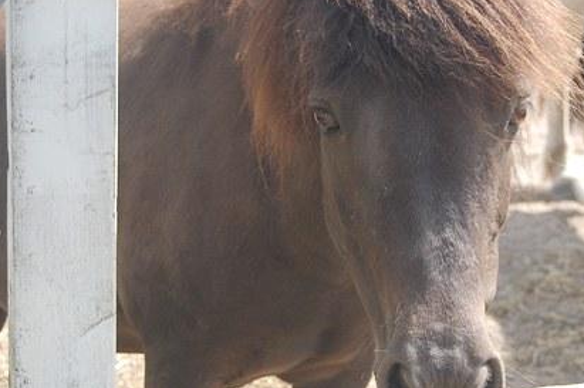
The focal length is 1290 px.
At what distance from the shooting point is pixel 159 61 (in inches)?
126

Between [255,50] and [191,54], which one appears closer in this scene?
[255,50]

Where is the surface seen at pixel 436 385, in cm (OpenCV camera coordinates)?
(22, 30, 199)

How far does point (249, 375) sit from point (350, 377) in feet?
1.06

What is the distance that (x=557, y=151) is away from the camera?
24.2 ft

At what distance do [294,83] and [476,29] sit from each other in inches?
15.7

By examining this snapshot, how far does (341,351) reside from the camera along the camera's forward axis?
3012 millimetres

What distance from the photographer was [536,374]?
16.8ft

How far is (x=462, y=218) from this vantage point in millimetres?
2159

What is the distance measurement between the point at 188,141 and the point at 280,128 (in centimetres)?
47

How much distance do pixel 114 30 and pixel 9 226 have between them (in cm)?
39

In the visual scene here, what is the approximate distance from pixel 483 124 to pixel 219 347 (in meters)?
0.97

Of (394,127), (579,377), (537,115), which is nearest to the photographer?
(394,127)

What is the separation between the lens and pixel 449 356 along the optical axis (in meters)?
2.00

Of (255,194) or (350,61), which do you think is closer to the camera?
(350,61)

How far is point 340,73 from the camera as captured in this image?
90.4 inches

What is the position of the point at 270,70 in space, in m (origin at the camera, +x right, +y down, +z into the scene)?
(-0.04, -0.24, 2.54)

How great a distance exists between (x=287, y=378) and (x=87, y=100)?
119cm

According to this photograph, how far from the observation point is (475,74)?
2.23m

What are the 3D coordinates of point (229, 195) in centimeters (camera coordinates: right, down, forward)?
(-14, 0, 287)

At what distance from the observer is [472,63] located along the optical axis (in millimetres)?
2219

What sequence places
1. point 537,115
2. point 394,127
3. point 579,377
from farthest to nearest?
1. point 579,377
2. point 537,115
3. point 394,127

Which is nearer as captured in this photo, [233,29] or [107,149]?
[107,149]
